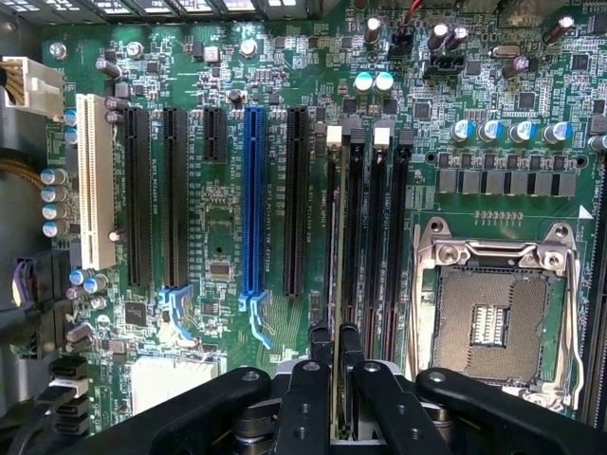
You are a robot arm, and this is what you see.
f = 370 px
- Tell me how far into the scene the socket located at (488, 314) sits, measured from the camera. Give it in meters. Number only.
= 0.178
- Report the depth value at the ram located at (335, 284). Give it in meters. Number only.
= 0.185
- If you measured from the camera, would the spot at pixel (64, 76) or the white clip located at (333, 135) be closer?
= white clip located at (333, 135)
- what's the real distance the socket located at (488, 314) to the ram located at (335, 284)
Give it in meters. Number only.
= 0.075
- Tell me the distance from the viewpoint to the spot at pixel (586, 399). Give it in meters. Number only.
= 0.175
